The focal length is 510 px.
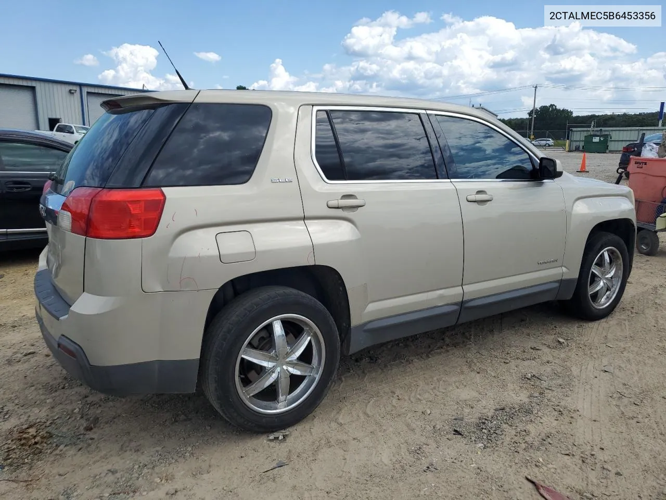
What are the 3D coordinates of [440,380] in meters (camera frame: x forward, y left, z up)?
(3.58, -0.75, -0.91)

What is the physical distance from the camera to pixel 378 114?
132 inches

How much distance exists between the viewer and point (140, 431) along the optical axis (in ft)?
9.77

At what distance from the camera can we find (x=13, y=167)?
246 inches

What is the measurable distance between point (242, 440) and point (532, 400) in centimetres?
185

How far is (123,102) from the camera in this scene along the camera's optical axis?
2.89 meters

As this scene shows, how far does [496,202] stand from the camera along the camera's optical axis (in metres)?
3.70

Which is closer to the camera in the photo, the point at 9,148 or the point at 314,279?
the point at 314,279

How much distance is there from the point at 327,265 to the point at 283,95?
1.02 metres

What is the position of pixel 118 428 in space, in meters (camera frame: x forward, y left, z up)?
(3.00, 1.25, -1.04)

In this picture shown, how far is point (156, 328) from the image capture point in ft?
8.14

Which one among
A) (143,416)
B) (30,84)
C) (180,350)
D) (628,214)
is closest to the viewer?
(180,350)

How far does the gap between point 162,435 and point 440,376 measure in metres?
1.88

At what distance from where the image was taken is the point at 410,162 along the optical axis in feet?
11.2

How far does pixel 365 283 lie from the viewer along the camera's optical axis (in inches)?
123

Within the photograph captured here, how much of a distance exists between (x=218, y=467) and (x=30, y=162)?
5.40 m

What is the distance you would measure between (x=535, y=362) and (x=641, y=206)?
4.86 metres

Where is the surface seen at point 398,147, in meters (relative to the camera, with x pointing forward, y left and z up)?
(3.40, -0.43, 0.68)

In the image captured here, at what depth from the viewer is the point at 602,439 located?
9.48ft

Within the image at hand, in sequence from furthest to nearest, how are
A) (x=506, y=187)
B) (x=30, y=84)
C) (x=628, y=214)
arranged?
(x=30, y=84), (x=628, y=214), (x=506, y=187)

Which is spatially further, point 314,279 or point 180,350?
point 314,279

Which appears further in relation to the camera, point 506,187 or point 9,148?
point 9,148

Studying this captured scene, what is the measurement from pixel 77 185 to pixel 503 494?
2.63m
